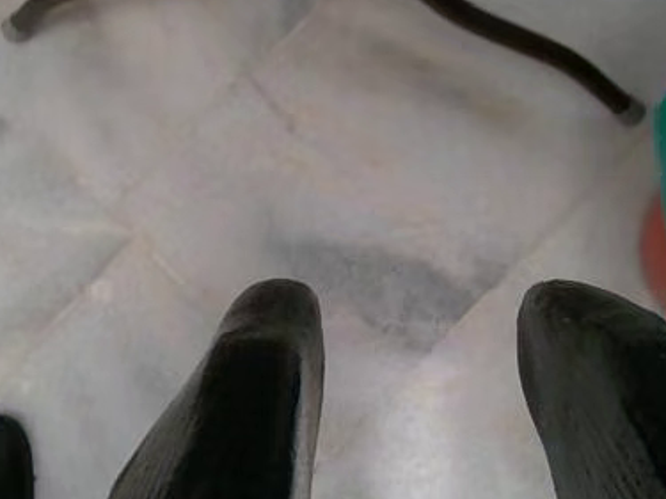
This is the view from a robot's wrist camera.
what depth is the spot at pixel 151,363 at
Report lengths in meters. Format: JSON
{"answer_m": 0.671}
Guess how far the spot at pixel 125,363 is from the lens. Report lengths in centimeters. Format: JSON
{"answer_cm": 67.1}
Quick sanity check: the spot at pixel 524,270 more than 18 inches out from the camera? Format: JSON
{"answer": true}
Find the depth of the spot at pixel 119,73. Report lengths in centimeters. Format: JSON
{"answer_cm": 74.0}
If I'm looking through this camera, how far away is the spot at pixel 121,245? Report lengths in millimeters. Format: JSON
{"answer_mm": 698}
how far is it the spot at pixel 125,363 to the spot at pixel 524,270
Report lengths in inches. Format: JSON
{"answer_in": 15.3}
